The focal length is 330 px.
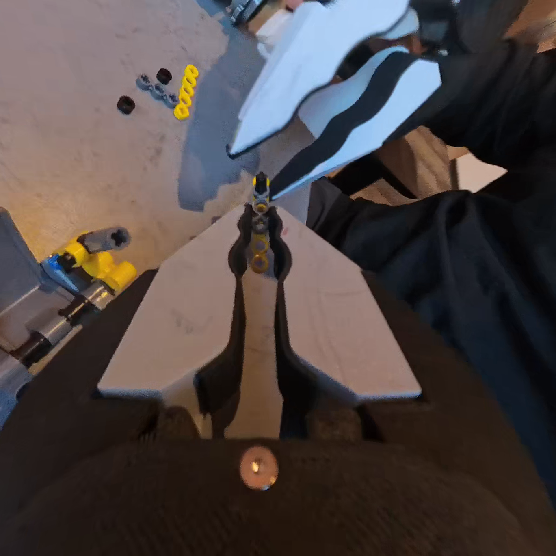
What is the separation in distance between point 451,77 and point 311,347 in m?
0.16

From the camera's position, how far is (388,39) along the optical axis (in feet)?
0.51

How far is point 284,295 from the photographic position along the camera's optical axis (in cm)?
9.0

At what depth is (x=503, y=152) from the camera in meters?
0.37

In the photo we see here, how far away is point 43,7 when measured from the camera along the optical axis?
0.13m

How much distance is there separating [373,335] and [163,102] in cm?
16.0

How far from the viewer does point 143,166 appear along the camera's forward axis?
14.8 centimetres

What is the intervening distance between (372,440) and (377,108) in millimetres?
141

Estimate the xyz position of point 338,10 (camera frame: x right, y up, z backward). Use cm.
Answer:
(2.2, 9.9, -11.0)

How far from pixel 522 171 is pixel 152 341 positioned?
1.206 ft

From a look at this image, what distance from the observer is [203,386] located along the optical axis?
0.07 meters

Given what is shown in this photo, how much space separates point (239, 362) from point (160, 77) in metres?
0.16

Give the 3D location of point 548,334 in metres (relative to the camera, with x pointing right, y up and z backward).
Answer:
(0.183, -0.036, -0.240)

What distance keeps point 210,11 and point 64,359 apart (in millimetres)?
241

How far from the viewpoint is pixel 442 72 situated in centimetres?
15.2

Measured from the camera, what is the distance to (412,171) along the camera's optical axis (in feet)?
1.64

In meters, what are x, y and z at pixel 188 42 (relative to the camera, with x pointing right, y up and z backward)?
(-0.056, 0.147, -0.184)

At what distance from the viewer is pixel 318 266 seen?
0.10 m
